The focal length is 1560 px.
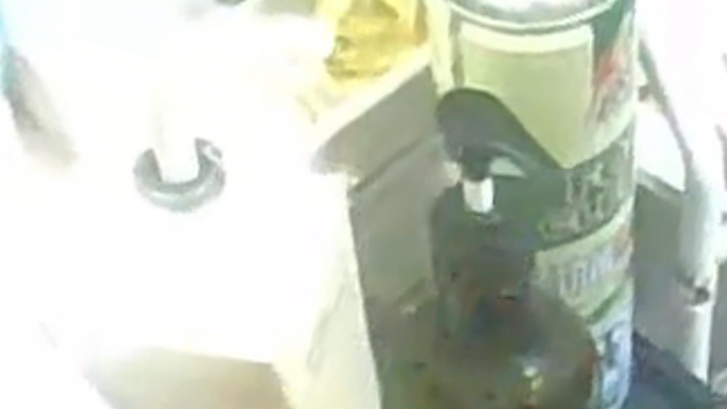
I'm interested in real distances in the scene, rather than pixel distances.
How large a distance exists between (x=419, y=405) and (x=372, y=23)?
14.1 centimetres

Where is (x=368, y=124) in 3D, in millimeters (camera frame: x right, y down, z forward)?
(2, -27, 536)

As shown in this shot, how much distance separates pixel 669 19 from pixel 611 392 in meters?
0.177

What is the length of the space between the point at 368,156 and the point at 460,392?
0.297 ft

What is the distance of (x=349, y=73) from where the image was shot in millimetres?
559

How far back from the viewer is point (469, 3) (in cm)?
46.3

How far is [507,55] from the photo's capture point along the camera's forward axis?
0.465 m

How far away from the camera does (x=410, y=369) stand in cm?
51.0

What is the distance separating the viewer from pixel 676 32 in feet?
2.196

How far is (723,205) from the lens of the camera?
597 mm

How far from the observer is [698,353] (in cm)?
64.1

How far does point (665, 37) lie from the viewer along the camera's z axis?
2.182 feet

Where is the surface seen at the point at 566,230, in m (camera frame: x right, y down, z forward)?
(0.066, 0.008, 0.508)

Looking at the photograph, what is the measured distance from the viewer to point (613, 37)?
0.460 m

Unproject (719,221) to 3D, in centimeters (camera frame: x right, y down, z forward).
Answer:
(13.8, 0.6, 59.8)

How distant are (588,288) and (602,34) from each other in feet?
0.372
